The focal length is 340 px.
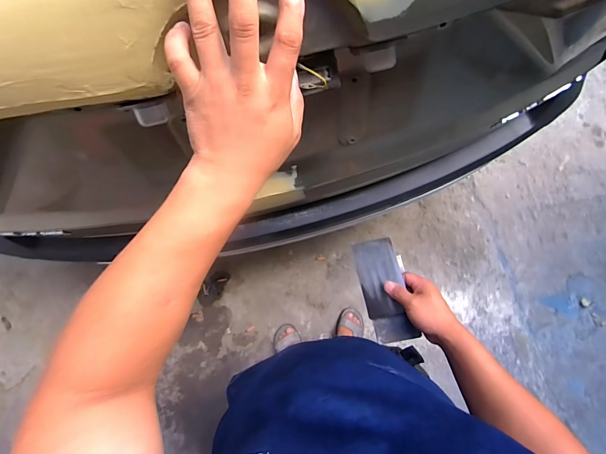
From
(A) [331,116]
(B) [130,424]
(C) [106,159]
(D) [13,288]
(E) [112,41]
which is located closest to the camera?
(B) [130,424]

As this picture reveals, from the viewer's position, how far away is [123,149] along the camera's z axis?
138.0 centimetres

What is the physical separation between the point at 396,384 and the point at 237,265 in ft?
4.041

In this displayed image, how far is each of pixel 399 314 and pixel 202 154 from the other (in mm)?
442

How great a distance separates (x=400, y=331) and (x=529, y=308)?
1207 millimetres

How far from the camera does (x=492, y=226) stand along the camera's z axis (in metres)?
1.553

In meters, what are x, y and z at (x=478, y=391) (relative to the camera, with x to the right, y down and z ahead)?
(0.234, 0.218, 0.457)

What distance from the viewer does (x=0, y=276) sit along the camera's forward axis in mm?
1529

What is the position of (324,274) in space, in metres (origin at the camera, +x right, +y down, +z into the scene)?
(0.095, 0.205, 1.489)

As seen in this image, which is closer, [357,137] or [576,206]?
[357,137]

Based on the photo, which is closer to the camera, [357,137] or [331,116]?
[331,116]

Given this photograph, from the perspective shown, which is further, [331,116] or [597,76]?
[597,76]

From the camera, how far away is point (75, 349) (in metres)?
0.264

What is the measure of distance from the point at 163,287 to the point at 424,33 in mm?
410

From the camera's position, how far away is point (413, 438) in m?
0.269

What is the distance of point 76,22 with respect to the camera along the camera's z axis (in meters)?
0.260

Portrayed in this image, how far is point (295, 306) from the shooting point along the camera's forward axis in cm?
144.6

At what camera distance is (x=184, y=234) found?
270 millimetres

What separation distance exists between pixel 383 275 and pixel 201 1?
478 millimetres

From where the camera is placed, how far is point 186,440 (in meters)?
1.308

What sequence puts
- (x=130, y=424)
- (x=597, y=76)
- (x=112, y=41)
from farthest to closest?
(x=597, y=76) > (x=112, y=41) > (x=130, y=424)

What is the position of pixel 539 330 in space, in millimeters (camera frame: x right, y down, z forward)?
(985, 432, 1433)

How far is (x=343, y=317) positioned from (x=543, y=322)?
33.31 inches
